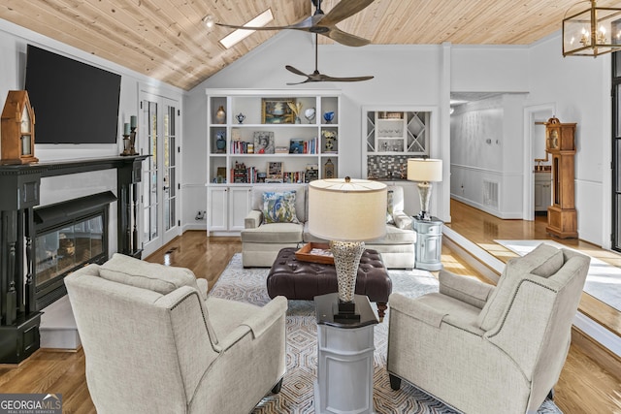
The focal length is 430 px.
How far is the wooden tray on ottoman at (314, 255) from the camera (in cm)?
391.6
